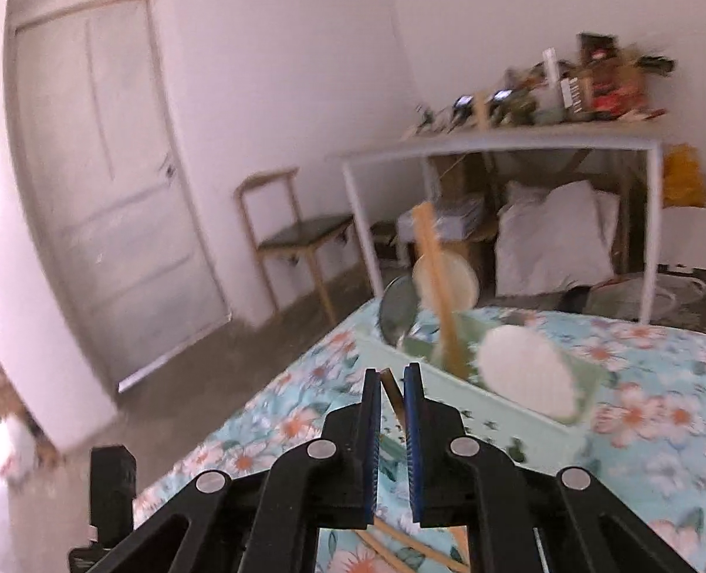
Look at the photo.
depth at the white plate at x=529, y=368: 15.9 cm.
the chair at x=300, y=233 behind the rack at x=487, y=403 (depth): 144.7 cm.
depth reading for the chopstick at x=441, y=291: 26.3 cm.
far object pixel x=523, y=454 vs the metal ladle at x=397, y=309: The metal ladle at x=397, y=309.
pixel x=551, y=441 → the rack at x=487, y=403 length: 4.3 cm.
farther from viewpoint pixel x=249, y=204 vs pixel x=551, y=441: Pixel x=249, y=204.
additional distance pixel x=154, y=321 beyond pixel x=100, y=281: 22.4 cm.
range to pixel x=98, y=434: 121.6 cm.
